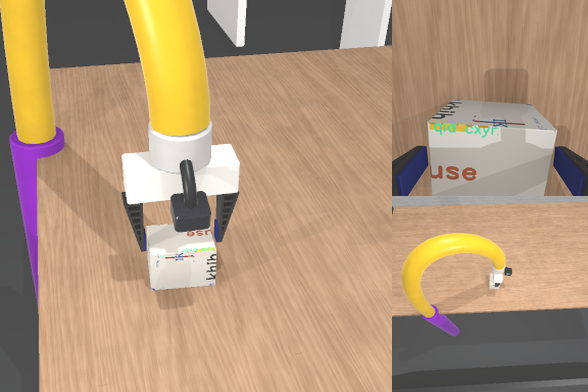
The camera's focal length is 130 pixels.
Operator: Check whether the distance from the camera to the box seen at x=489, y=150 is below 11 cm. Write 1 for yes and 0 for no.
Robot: 1
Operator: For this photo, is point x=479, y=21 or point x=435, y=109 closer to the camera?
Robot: Point x=479, y=21
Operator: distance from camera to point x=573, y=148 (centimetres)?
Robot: About 14.3 cm
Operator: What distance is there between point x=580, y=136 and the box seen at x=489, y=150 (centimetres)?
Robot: About 11.3 cm
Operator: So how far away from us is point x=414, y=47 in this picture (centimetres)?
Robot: About 12.0 cm
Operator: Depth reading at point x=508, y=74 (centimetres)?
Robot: About 12.5 cm
